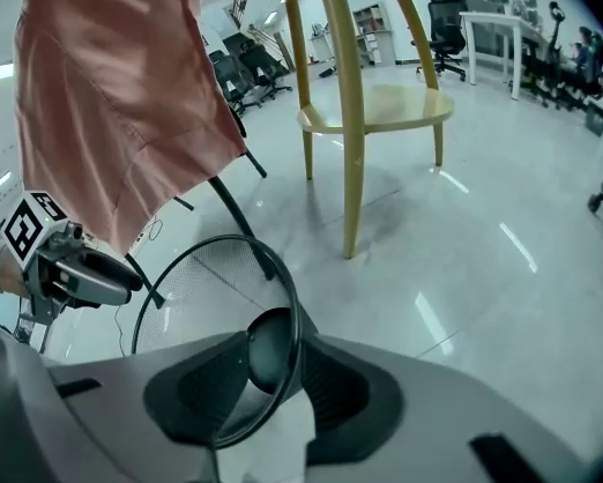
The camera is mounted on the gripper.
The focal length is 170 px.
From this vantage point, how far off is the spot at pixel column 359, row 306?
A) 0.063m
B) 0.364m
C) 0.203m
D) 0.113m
B
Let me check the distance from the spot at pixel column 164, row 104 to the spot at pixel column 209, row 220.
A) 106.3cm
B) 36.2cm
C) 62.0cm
C
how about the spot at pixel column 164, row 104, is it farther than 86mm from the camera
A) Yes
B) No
A
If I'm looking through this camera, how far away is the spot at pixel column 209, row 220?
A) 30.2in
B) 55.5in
A
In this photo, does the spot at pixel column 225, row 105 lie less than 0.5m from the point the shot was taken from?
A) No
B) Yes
B
